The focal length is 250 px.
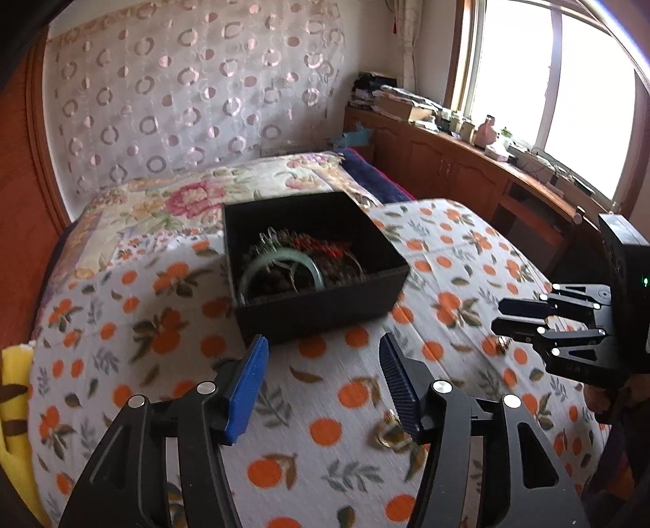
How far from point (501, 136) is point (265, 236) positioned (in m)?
1.656

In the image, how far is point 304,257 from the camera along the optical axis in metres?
0.200

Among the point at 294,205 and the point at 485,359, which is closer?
the point at 485,359

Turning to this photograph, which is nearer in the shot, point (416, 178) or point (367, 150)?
point (416, 178)

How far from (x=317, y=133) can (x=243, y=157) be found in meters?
0.643

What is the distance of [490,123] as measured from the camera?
40.96 inches

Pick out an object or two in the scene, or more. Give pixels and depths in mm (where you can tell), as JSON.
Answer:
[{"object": "wooden cabinet", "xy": [467, 170], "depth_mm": 1123}, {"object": "pale green bangle", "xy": [280, 263]}, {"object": "black box", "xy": [325, 303], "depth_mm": 164}, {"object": "floral quilt", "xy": [171, 202], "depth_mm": 839}]

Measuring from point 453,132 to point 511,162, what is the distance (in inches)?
18.78

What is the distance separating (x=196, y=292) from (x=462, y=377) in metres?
0.248

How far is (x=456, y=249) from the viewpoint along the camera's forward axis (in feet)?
0.976

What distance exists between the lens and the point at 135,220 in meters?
0.738

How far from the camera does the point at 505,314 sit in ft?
0.608

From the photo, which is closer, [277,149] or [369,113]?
[369,113]

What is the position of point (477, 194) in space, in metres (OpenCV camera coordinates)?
(0.832, -0.447, 1.125)

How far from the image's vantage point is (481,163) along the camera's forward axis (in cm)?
102.8

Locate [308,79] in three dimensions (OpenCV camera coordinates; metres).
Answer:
(-0.128, -1.526, 1.496)

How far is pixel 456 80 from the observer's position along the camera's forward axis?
1221mm

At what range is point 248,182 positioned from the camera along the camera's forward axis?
976mm
